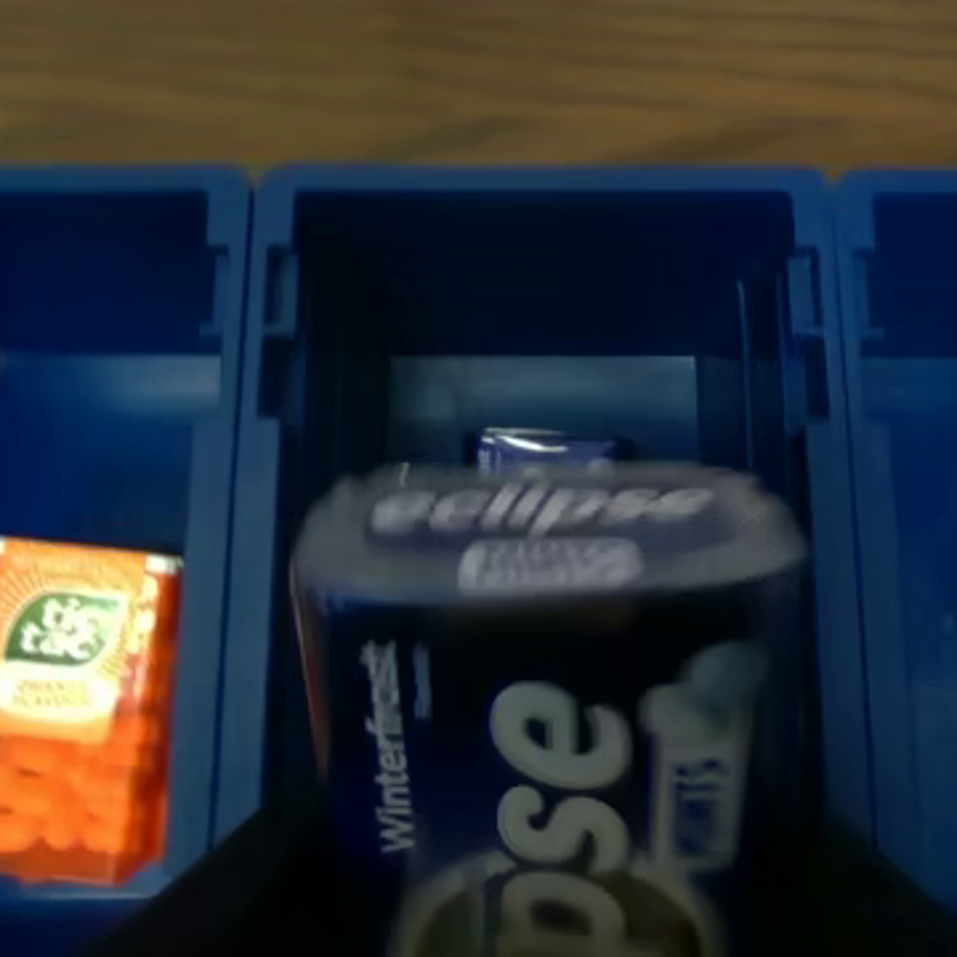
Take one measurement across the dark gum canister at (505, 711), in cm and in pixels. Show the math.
Actual size ≈ 3.5 cm
Opposite edges: (312, 711), (769, 711)
Apparent size = 769 - 312 = 457 px
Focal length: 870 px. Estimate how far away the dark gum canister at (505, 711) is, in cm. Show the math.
Distance from the camera = focal length · actual size / apparent size = 870 · 3.5 / 457 = 6.7 cm
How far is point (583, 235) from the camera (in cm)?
16.1
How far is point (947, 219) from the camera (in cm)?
15.7
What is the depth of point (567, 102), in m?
0.24
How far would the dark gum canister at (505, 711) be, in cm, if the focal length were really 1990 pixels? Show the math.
Distance from the camera = focal length · actual size / apparent size = 1990 · 3.5 / 457 = 15.2 cm
